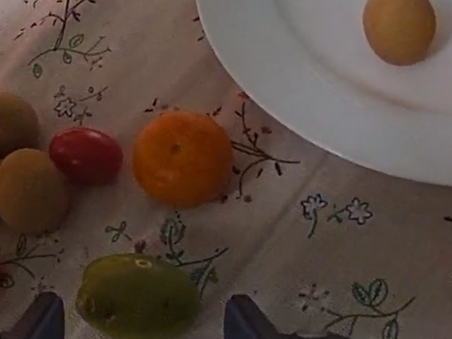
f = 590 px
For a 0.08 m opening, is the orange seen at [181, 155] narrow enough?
Yep

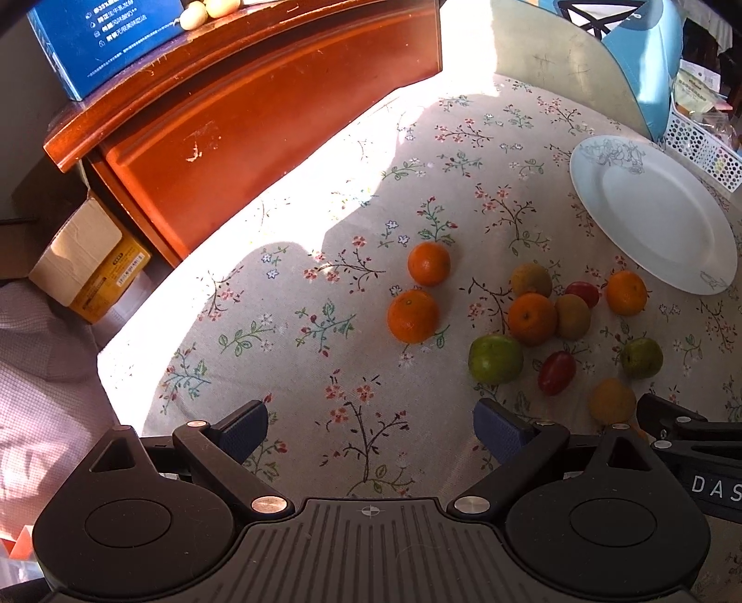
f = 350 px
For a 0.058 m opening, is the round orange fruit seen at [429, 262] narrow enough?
Yep

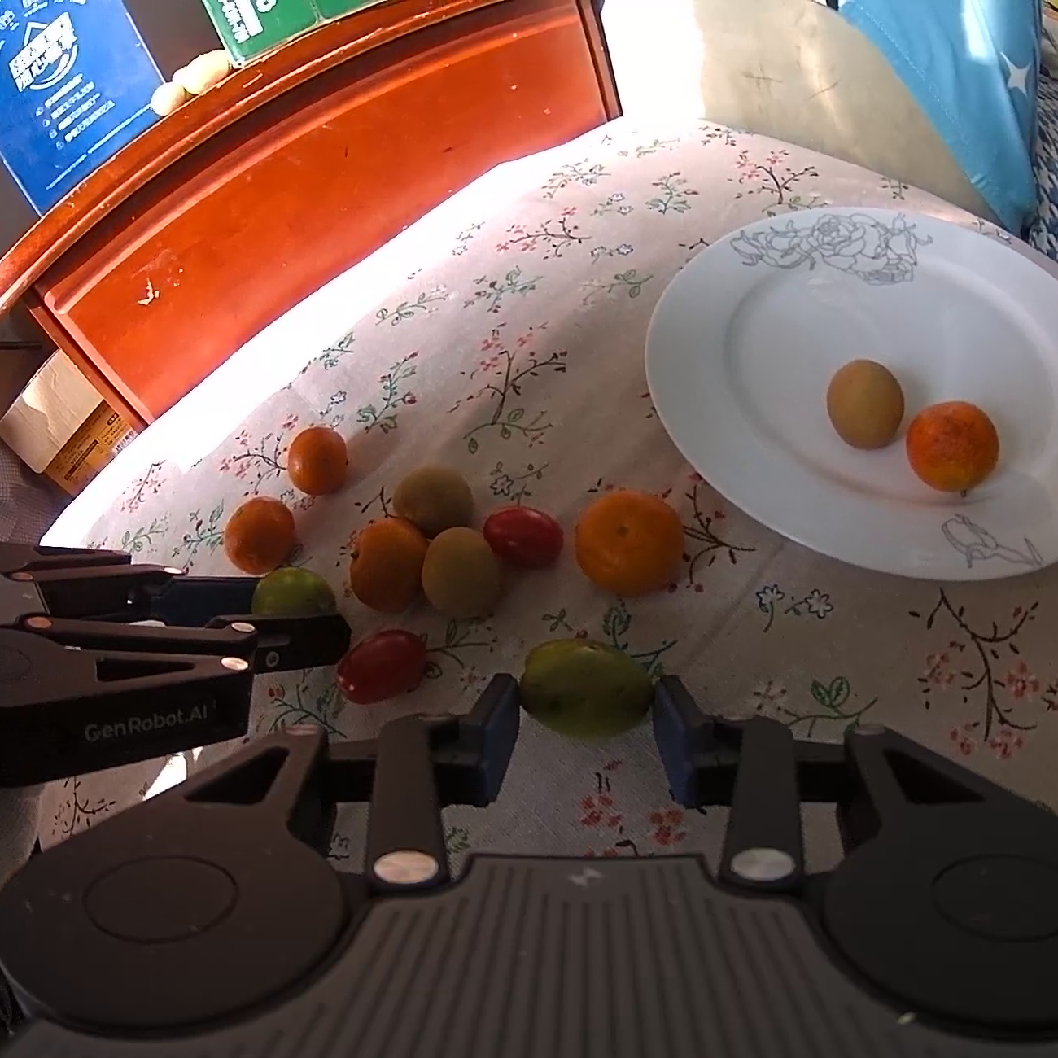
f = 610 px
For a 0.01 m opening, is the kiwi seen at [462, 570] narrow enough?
Nope

